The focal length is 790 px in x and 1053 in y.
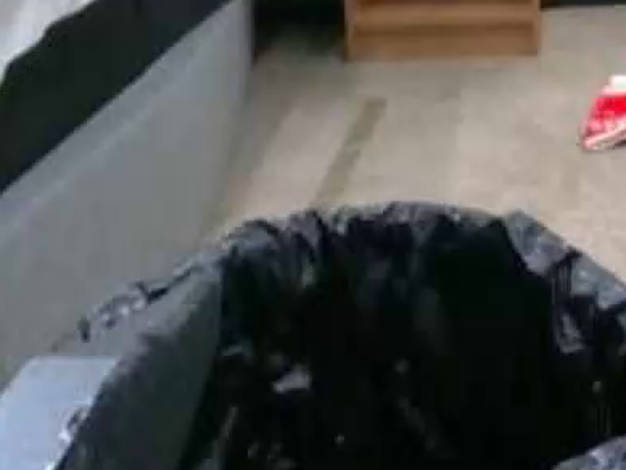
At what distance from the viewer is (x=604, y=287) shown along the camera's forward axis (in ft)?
1.124

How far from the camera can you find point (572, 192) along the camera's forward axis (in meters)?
1.094

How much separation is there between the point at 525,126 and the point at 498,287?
0.955 meters

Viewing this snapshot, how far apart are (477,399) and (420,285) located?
0.056 m

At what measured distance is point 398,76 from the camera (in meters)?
1.580

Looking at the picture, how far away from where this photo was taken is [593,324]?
0.345m

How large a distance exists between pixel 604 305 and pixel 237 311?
0.613 ft

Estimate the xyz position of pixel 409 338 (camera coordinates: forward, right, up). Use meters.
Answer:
(0.425, 0.053, -0.042)

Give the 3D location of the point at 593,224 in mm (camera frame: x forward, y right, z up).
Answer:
(1010, 374, 12)

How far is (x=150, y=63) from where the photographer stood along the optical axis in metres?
1.038

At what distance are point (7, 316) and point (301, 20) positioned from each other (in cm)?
129.7

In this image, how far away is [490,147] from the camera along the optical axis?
1.256 metres

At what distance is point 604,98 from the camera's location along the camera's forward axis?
3.999ft

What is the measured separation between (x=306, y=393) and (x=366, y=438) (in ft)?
0.131

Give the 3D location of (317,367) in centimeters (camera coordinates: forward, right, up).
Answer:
(43.5, 0.4, -5.5)

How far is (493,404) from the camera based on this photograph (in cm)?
41.0

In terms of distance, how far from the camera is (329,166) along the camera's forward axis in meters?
1.277
